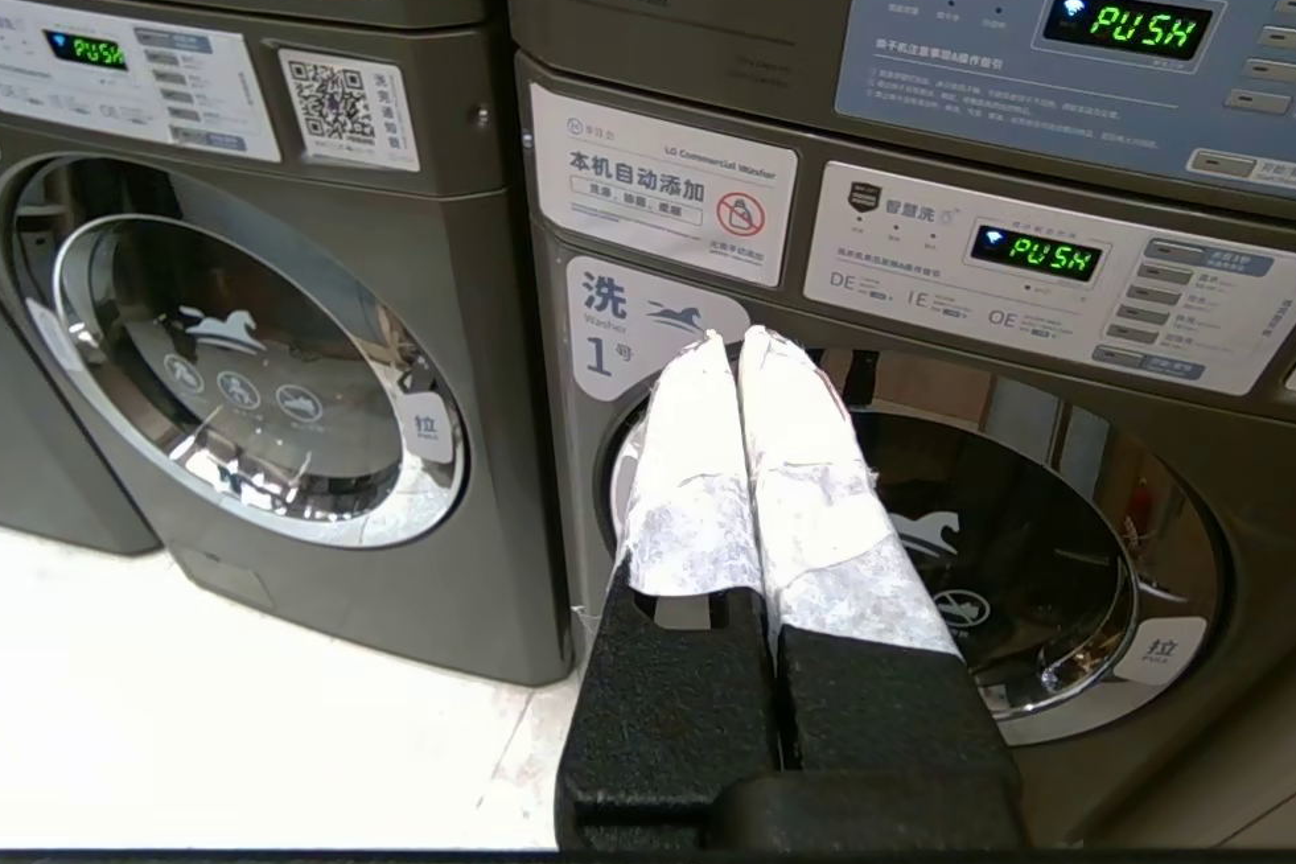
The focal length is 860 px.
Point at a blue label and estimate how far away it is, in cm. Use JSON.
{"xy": [1209, 73], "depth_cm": 41.1}
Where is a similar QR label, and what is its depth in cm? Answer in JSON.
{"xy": [346, 90], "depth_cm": 63.2}
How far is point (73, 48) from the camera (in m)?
0.66
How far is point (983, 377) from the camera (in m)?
0.59
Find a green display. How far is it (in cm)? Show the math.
Pixel: (1144, 27)
Edges: (1051, 13), (1203, 36)
Apparent size = √((1203 − 1051)² + (36 − 13)²) = 154 px
Actual size ≈ 7.0 cm
Depth = focal length × actual size / apparent size = 860 × 7.0 / 154 = 39.1 cm
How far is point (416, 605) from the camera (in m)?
1.17
